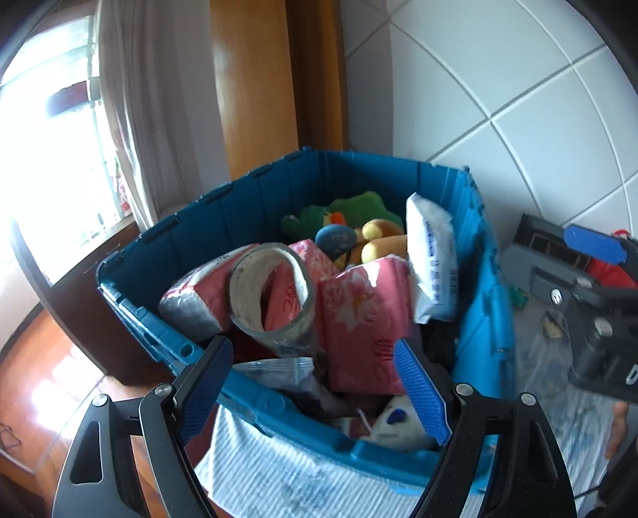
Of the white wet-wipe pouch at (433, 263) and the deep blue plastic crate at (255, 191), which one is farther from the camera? deep blue plastic crate
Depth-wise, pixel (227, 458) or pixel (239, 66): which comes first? pixel (227, 458)
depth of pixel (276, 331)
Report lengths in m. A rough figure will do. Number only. 0.17
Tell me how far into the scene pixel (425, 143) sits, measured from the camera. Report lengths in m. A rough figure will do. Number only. 0.61
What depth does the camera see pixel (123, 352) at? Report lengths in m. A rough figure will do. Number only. 1.13
